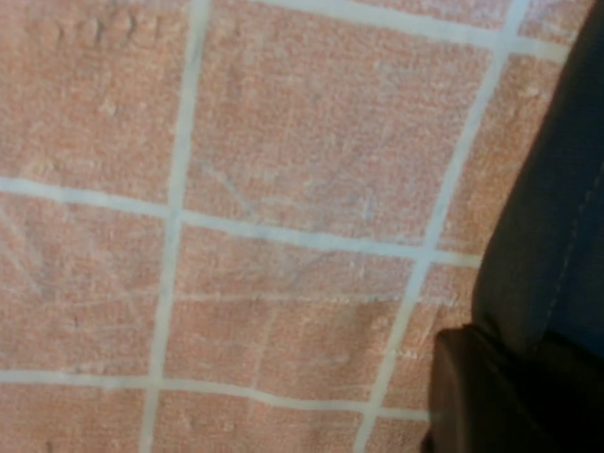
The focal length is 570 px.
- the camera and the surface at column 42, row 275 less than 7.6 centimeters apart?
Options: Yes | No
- No
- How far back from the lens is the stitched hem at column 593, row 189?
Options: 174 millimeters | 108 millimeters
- 108 millimeters
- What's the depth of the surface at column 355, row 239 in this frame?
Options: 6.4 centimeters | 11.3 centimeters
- 11.3 centimeters
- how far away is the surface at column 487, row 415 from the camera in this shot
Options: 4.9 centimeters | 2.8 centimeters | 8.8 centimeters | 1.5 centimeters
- 8.8 centimeters
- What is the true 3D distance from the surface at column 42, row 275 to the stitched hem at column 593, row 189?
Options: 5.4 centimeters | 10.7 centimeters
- 10.7 centimeters
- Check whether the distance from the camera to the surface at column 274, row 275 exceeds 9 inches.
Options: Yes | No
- No
